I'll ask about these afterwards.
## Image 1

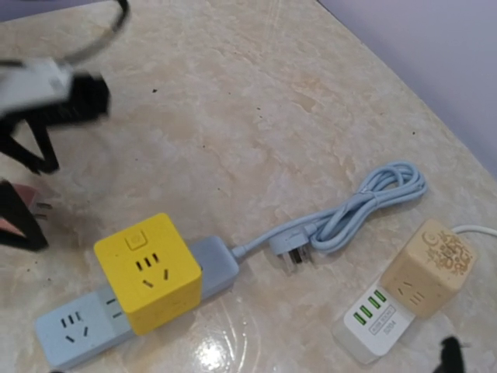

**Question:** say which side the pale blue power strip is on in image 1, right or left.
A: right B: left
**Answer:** B: left

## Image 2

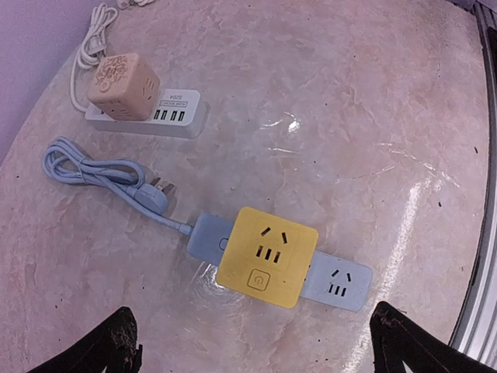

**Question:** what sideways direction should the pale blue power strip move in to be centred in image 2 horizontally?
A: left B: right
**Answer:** A: left

